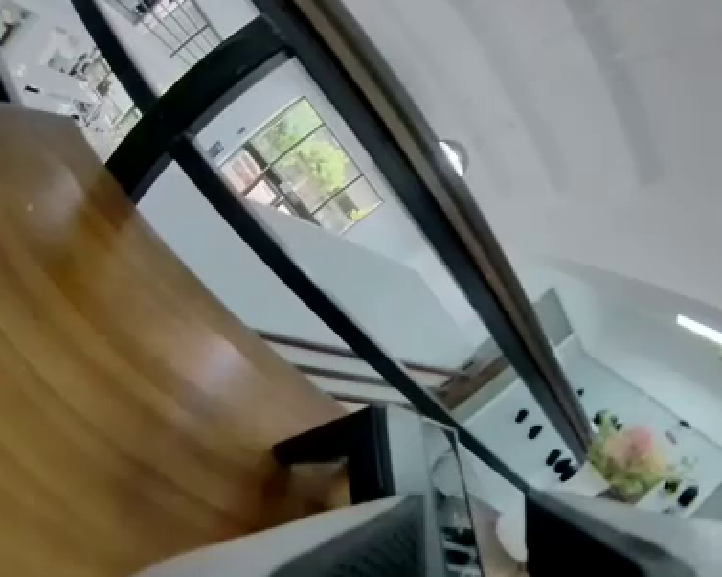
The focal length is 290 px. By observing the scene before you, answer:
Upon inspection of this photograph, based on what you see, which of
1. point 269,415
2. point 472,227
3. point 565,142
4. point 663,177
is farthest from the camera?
point 565,142

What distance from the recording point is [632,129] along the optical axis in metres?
2.27

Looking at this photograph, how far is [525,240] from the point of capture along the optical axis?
11.148ft

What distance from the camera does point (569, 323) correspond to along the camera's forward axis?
11.750ft

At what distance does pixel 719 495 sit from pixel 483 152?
250.07 inches

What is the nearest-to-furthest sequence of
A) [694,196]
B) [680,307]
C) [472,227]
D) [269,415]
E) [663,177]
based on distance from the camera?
[269,415] < [472,227] < [680,307] < [694,196] < [663,177]

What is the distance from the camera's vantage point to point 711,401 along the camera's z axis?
1.48 meters

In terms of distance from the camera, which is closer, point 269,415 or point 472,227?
point 269,415

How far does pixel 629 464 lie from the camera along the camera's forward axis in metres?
0.24

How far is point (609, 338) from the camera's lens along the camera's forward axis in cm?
310.4

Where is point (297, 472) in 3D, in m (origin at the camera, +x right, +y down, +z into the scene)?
(-0.059, 0.142, 0.211)

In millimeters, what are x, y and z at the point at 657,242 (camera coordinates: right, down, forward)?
(2377, -556, 1629)

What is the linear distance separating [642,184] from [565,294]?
1.81 m

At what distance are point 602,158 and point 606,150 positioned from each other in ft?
0.43

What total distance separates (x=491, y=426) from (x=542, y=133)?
4.60 m

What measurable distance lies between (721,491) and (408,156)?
3932 mm

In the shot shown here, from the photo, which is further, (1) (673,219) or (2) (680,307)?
(1) (673,219)

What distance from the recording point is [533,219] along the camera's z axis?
3.72m

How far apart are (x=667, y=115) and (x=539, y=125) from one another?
1.94m

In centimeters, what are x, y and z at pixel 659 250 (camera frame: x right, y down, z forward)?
(229.9, -47.0, 155.2)

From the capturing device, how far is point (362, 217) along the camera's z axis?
295.04 inches

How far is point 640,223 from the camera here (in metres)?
1.96

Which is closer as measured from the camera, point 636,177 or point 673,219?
point 673,219
